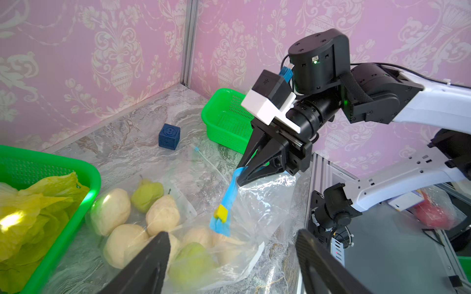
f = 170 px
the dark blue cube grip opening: 0.062 m.
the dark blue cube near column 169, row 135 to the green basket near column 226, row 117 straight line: 0.290 m.
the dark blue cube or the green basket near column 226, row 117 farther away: The green basket.
